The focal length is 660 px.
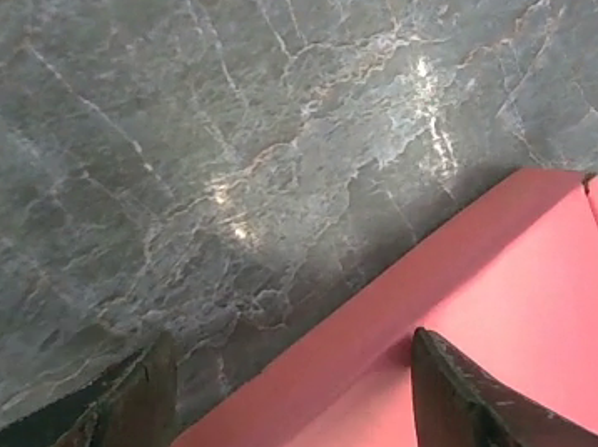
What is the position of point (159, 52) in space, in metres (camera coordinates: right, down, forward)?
(-0.030, -0.036, 0.142)

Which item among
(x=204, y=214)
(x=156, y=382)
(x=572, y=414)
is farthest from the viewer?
(x=572, y=414)

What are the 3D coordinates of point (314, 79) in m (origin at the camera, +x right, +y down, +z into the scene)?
(0.004, -0.034, 0.157)

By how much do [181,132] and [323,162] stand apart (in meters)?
0.036

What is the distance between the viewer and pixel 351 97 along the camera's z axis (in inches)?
6.38

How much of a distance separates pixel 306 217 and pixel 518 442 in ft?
0.292

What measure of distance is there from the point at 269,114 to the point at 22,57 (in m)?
0.054

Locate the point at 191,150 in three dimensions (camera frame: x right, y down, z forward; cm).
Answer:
(-2.4, -1.6, 14.8)

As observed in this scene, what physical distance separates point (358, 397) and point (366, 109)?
7.0 cm

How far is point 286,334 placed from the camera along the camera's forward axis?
0.540 ft

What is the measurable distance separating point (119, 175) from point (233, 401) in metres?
0.060

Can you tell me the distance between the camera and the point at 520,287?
0.524 feet

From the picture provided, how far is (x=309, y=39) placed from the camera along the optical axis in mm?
155

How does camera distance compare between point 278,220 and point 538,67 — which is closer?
point 278,220

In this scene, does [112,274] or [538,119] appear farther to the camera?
[538,119]

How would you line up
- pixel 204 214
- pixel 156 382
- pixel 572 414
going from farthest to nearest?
pixel 572 414, pixel 204 214, pixel 156 382

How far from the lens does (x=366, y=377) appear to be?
14.7 centimetres

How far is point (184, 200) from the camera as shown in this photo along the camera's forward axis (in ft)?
0.489

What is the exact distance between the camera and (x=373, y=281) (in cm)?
17.2

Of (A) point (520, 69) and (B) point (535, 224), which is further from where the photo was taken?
(A) point (520, 69)

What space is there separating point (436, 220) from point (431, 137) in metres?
0.022

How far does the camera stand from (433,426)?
0.122m

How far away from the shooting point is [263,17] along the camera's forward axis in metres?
0.150
